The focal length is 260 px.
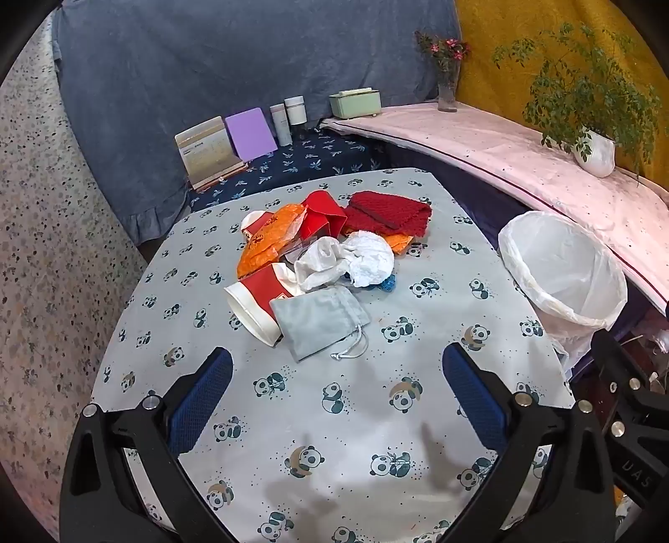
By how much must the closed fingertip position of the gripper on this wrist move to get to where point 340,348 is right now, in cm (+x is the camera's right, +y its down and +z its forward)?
(0.6, 5.0, 14.2)

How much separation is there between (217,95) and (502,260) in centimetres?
108.4

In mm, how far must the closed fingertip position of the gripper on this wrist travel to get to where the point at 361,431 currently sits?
138

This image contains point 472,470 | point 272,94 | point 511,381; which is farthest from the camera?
point 272,94

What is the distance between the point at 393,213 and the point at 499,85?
3.566 ft

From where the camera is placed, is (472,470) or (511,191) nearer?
(472,470)

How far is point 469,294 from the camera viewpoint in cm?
29.2

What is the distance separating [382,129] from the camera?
739 millimetres

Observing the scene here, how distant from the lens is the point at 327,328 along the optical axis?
28.2 cm

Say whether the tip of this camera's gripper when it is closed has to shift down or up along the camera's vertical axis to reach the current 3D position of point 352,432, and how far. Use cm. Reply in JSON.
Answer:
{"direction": "down", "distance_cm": 11.5}

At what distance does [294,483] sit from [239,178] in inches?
33.73

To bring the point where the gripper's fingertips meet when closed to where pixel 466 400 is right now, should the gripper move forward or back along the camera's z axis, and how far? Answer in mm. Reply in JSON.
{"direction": "back", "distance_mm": 50}

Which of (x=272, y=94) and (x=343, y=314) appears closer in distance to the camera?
(x=343, y=314)

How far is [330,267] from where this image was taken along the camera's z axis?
0.31m

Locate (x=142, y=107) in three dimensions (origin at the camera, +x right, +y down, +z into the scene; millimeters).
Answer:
(-714, -608, 600)

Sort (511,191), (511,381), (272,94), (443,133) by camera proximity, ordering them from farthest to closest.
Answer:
(272,94)
(443,133)
(511,191)
(511,381)

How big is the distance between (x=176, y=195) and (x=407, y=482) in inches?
43.79

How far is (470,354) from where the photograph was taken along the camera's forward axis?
23.7cm

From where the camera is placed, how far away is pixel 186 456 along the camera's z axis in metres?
0.19

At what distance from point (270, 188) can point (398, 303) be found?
0.59m

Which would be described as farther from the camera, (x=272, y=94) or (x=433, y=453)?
(x=272, y=94)

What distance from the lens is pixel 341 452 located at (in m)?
0.19

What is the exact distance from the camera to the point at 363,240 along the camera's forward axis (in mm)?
349

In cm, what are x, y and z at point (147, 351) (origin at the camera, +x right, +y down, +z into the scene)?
(-28.7, 12.3, 30.3)

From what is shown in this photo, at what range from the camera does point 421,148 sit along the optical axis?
2.020 ft

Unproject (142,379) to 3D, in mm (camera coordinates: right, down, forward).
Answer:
(-278, 155, 268)

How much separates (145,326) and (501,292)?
21.37 inches
